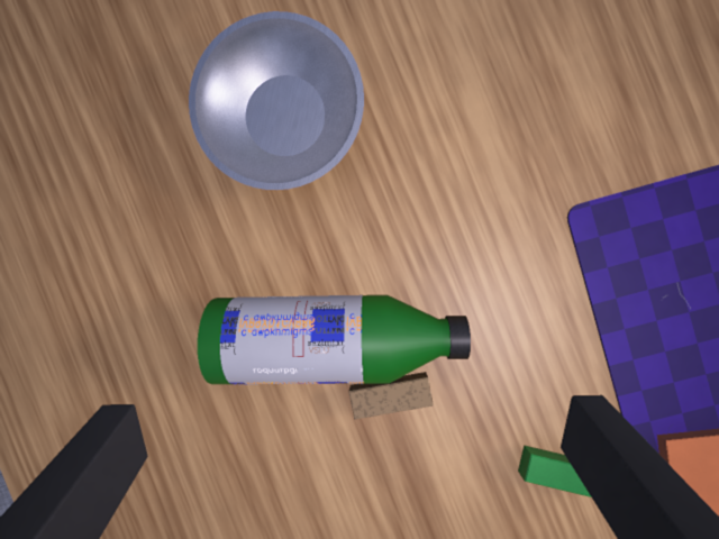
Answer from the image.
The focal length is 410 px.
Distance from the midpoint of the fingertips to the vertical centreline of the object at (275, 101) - 16.4 centimetres
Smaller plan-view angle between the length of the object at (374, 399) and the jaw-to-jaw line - 10°
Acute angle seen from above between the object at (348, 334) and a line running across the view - 1°
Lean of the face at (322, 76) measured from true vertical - 52°
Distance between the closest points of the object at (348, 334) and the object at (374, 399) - 0.9 centimetres
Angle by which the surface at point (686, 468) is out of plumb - 90°
